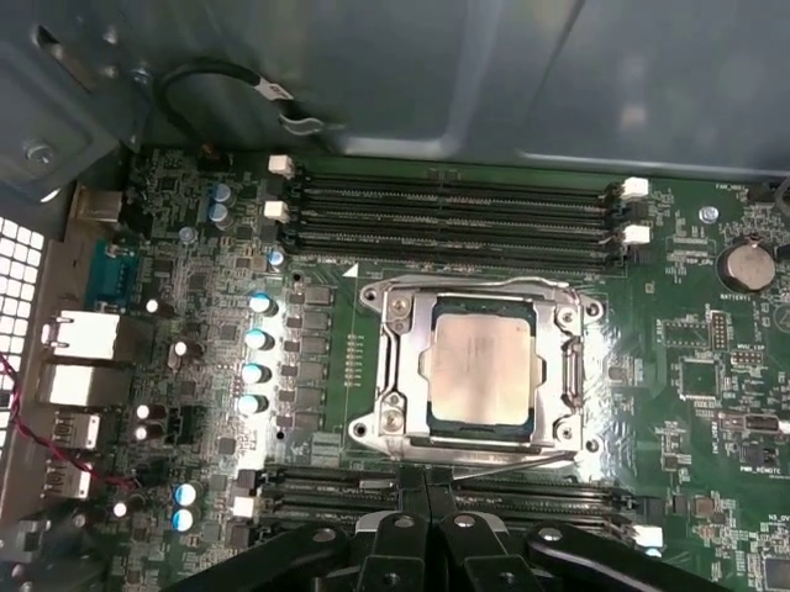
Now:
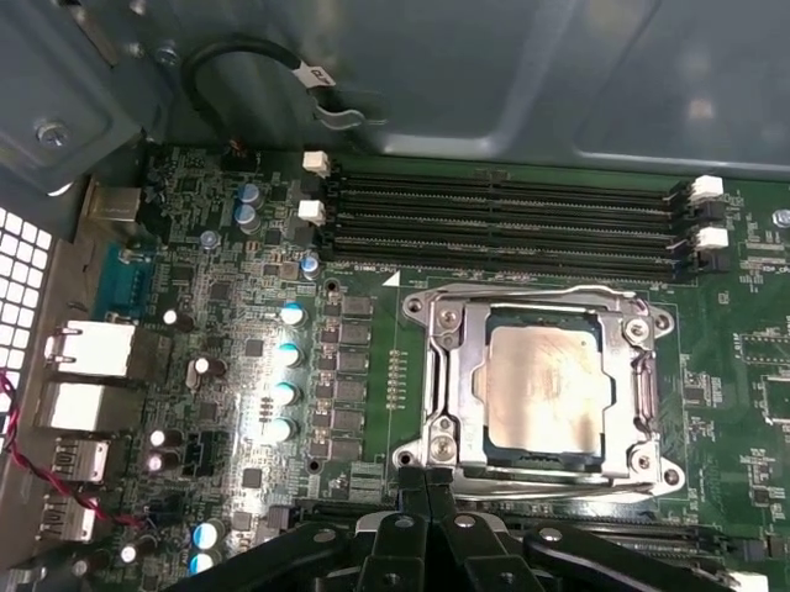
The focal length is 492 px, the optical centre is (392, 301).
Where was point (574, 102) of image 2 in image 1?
[509, 113]
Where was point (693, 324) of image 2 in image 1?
[620, 312]
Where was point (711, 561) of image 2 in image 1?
[621, 517]
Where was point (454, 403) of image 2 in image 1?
[403, 382]
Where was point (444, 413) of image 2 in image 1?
[394, 390]
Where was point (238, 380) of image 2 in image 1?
[214, 361]
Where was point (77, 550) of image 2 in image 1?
[77, 507]
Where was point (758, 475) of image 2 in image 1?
[669, 444]
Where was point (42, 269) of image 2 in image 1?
[37, 266]
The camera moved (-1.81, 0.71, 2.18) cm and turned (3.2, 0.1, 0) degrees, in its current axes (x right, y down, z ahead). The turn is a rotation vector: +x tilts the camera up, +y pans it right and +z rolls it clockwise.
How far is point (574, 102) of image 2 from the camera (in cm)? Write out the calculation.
In image 1: (509, 113)
Lens distortion: small
With the camera's turn undone = (509, 113) rotated by (-3.2, -0.1, 0) degrees = (506, 144)
Parallax in x = 506 - 574 = -68 px
Pixels from centre = 506 - 392 = 114 px
Depth = (focal length × move right - pixels from centre × move ahead) / parallax = (492 × (-1.81) - 114 × 2.18) / (-68) = (-890.52 - 248.52) / (-68) = -1139.04 / (-68) = 16.8 cm
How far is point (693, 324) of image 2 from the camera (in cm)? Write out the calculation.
In image 1: (620, 312)
Lens distortion: small
With the camera's turn undone = (620, 312) rotated by (-3.2, -0.1, 0) degrees = (620, 340)
Parallax in x = 620 - 693 = -73 px
Pixels from centre = 620 - 392 = 228 px
Depth = (focal length × move right - pixels from centre × move ahead) / parallax = (492 × (-1.81) - 228 × 2.18) / (-73) = (-890.52 - 497.04) / (-73) = -1387.56 / (-73) = 19.0 cm
